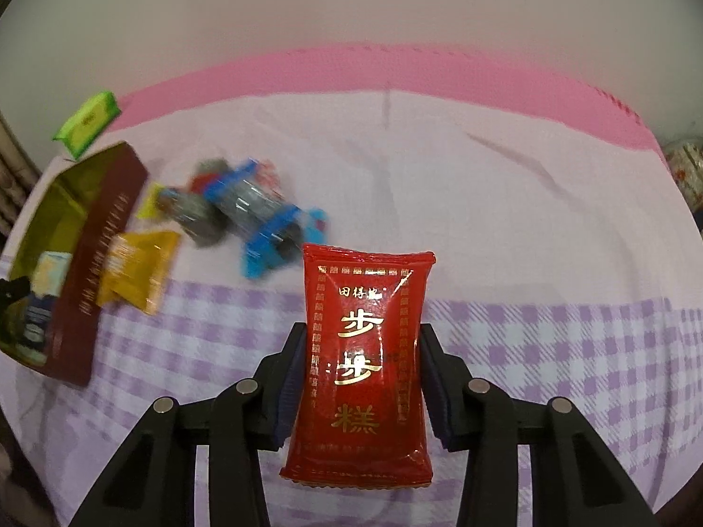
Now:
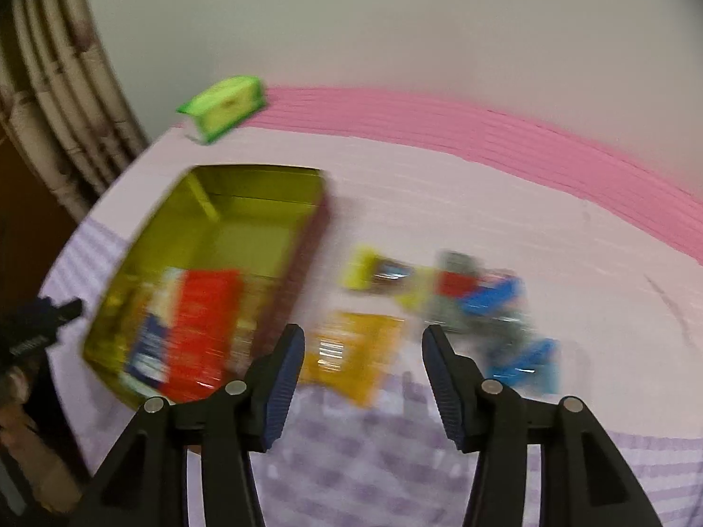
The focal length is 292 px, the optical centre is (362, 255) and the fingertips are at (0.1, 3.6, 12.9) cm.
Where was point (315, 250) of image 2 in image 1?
[133, 203]
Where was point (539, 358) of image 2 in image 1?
[287, 224]
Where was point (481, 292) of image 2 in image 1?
[221, 181]
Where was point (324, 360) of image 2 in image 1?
[113, 274]
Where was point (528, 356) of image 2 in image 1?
[274, 225]
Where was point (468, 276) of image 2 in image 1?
[215, 173]
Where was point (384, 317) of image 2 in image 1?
[162, 233]
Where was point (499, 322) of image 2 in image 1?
[238, 200]
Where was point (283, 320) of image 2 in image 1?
[102, 260]
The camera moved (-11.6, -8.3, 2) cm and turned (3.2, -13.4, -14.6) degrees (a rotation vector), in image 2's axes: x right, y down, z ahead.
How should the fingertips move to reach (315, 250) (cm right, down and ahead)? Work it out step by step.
Match in image 1: (133, 203)
Lens distortion: too large to triangulate
Depth by eye ~ 23.9 cm
Right of the camera = (x - centre x) * depth / focal length = (315 - 362) * 23.9 / 292 = -3.8 cm
Down from the camera = (y - centre y) * depth / focal length = (250 - 255) * 23.9 / 292 = -0.4 cm
From the fingertips = (right, down, depth) - fingertips = (-3.8, -0.4, 23.9) - (0.1, 3.6, 12.9) = (-3.9, -4.0, 11.0) cm
Is that point where the fingertips would close? no
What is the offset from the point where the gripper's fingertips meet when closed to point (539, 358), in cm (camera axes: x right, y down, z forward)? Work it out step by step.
Match in image 1: (287, 224)
Lens distortion: too large to triangulate
Depth by eye ~ 16.2 cm
Right of the camera ~ 12.0 cm
Down from the camera ~ 7.0 cm
From the fingertips = (right, down, depth) - fingertips = (12.0, 7.0, 16.2) - (0.1, 3.6, 12.9) = (11.9, 3.4, 3.3) cm
Is that point where the fingertips would close? no
